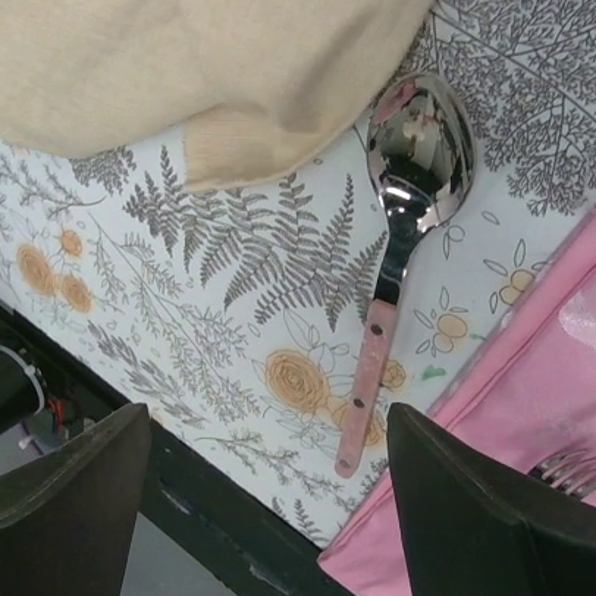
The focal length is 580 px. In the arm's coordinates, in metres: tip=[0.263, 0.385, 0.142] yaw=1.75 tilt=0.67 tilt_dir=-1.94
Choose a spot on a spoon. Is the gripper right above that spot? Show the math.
Spoon: pixel (420, 144)
Where the gripper would land: (438, 259)
Gap right in the picture ≈ -0.002 m
Gap up in the picture ≈ 0.051 m
Picture right, in the arm's axes = (cos(yaw), sin(yaw)) = (cos(1.75), sin(1.75)) = (-0.178, 0.984)
Picture up, in the arm's axes = (-sin(yaw), cos(yaw)) = (-0.984, -0.178)
Move = gap right × picture right + gap up × picture up = -0.002 × (-0.178, 0.984) + 0.051 × (-0.984, -0.178) = (-0.050, -0.011) m
Goal = tip + move = (0.263, 0.385) + (-0.050, -0.011) = (0.213, 0.374) m
Length of the move = √((-0.050)² + (-0.011)²) = 0.051 m
Lined up (within 0.02 m)? 0.051 ≥ 0.02, so no
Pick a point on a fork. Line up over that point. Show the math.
Fork: pixel (573, 473)
Where the gripper would land: (438, 259)
Gap right in the picture ≈ 0.072 m
Gap up in the picture ≈ -0.077 m
Picture right, in the arm's axes = (cos(yaw), sin(yaw)) = (cos(1.75), sin(1.75)) = (-0.178, 0.984)
Picture up, in the arm's axes = (-sin(yaw), cos(yaw)) = (-0.984, -0.178)
Move = gap right × picture right + gap up × picture up = 0.072 × (-0.178, 0.984) + (-0.077) × (-0.984, -0.178) = (0.063, 0.085) m
Goal = tip + move = (0.263, 0.385) + (0.063, 0.085) = (0.326, 0.470) m
Length of the move = √(0.063² + 0.085²) = 0.106 m
Already lined up (within 0.02 m)? 0.106 ≥ 0.02, so no
